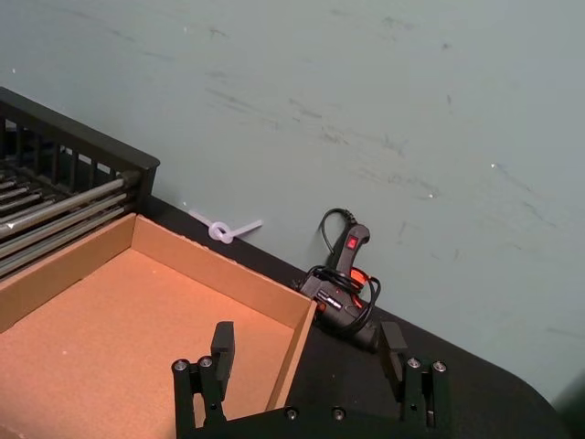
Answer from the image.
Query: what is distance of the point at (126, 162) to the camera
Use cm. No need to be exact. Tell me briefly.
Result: In this image, the depth of the point at (126, 162) is roughly 35 centimeters.
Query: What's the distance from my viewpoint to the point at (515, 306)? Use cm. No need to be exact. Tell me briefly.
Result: Seen from the camera, the point at (515, 306) lies at a depth of 39 centimeters.
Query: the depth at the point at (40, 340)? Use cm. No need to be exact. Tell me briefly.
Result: Measured from the camera, the point at (40, 340) is 25 centimeters away.
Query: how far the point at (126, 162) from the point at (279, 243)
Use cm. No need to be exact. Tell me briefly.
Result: The point at (126, 162) and the point at (279, 243) sit about 19 centimeters from each other.
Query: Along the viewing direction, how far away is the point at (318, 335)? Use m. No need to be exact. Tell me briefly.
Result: Looking through the camera, the point at (318, 335) is about 0.36 meters away.
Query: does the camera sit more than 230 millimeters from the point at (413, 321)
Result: Yes.
